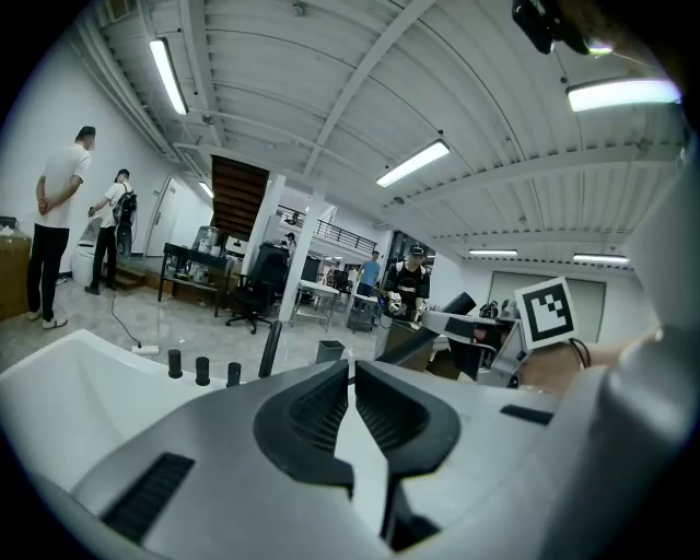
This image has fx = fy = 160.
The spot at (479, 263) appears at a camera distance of 4.385 m.
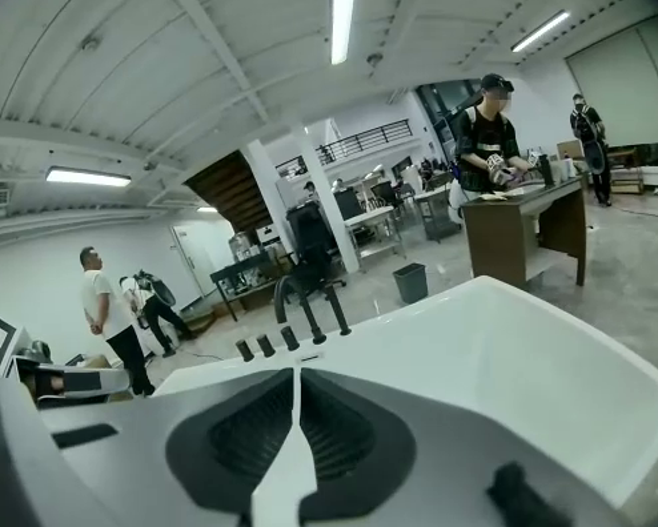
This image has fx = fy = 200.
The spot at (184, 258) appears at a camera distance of 4.341 m.
